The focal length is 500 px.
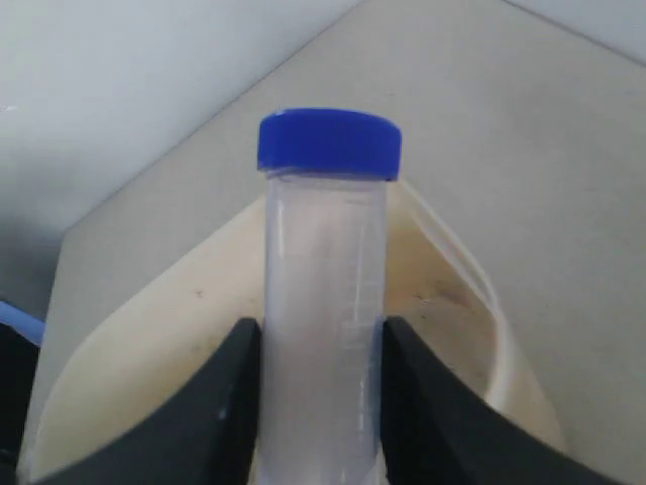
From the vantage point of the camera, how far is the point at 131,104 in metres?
0.70

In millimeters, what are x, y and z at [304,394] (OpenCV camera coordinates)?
(-3, 29, 83)

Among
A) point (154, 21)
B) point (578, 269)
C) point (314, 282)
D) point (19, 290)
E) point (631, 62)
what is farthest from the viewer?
point (19, 290)

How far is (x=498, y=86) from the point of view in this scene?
0.47m

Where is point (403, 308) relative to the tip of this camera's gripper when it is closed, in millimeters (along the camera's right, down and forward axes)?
(59, 31, 245)

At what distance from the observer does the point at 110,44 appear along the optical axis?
0.64 metres

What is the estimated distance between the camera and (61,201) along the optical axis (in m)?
0.77

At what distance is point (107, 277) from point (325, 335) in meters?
0.63

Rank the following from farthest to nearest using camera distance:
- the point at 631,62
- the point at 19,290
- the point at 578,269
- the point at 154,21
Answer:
1. the point at 19,290
2. the point at 154,21
3. the point at 631,62
4. the point at 578,269

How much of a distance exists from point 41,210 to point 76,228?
0.06 meters

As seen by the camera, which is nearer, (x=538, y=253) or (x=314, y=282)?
(x=314, y=282)

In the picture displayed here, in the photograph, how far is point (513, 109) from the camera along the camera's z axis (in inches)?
17.32

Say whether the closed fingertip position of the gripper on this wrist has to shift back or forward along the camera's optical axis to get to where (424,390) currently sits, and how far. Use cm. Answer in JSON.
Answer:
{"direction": "back", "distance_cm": 3.9}

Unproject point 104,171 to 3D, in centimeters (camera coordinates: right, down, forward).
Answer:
(-32.6, -7.5, 75.4)

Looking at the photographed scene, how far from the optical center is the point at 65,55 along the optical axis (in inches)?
25.02

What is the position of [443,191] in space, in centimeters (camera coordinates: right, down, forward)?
(10.4, -2.5, 42.4)

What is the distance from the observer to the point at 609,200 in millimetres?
338

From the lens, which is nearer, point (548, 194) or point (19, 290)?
point (548, 194)

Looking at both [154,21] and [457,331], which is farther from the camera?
[154,21]

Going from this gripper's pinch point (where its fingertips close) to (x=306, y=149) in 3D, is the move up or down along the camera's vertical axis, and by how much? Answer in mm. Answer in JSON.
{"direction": "up", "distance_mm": 47}

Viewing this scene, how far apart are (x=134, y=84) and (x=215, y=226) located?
25.1 cm

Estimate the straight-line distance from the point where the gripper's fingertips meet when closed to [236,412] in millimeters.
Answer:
44

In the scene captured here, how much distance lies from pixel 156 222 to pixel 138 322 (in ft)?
1.26

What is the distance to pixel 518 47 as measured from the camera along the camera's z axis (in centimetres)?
48.9

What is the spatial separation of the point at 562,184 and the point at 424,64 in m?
0.25

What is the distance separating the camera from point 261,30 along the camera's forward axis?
69.0 cm

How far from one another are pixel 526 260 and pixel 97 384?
292 millimetres
